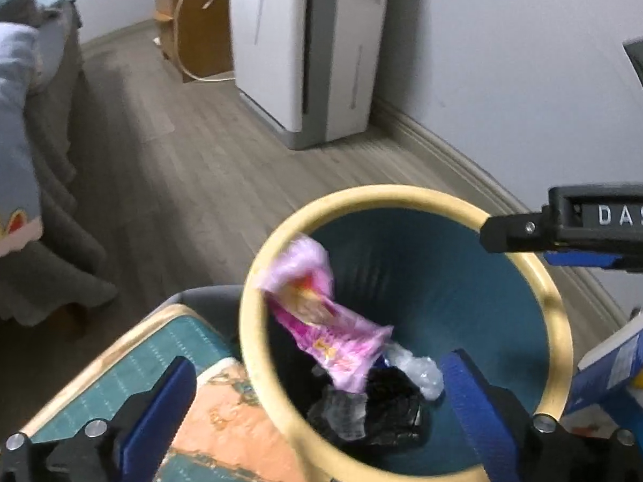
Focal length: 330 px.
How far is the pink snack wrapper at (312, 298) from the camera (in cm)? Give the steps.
True size ~ 10.7 cm
Opposite edges: (277, 258), (371, 367)
Size in pixels = sqrt((371 - 277)**2 + (367 - 258)**2) = 144 px
Depth = focal length * true size / size in pixels = 330 * 10.7 / 144 = 24.5 cm
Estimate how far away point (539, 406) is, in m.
0.18
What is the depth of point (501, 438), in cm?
6.8
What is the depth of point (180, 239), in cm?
57.9
